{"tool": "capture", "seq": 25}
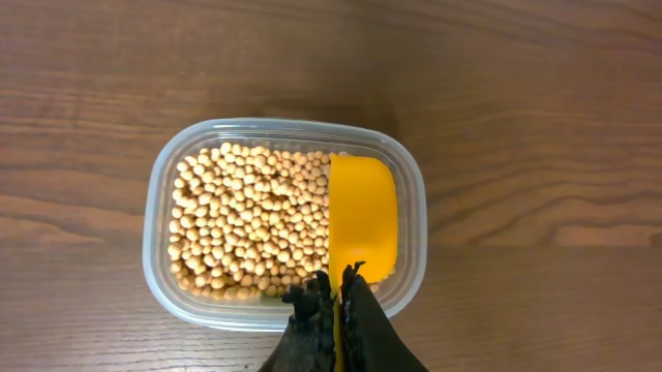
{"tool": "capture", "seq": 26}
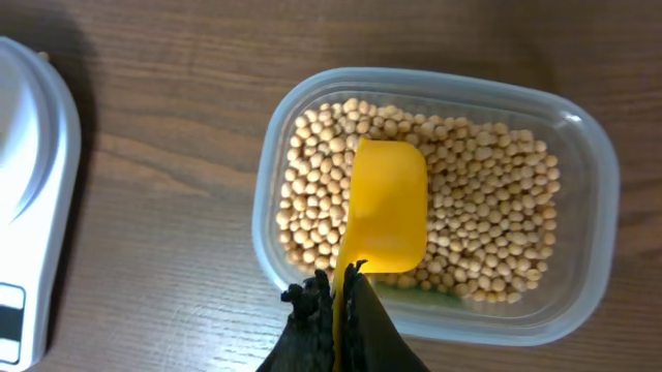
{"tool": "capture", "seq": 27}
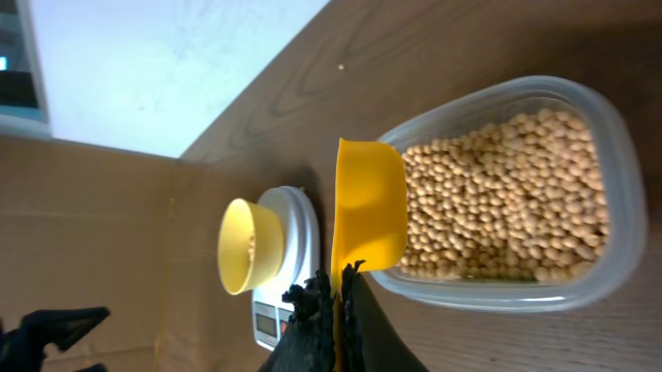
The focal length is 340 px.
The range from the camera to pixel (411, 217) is 24.3 cm.
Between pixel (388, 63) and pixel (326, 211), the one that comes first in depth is pixel (388, 63).
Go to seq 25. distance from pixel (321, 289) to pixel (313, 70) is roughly 23.2 cm
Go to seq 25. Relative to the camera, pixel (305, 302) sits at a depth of 8.1 cm.
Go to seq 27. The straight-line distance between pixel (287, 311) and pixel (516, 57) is 36.6 cm.
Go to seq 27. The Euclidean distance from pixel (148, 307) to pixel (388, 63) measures 103.9 cm.
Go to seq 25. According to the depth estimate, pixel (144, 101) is 25.9 cm from the camera.
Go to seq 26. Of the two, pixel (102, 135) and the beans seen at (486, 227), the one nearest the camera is the beans seen at (486, 227).
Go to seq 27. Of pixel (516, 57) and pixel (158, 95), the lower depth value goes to pixel (516, 57).
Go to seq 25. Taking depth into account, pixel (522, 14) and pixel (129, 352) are 44.8 cm apart.
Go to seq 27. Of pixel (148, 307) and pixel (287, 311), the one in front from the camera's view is pixel (287, 311).
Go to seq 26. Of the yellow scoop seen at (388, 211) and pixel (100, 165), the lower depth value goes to the yellow scoop seen at (388, 211).
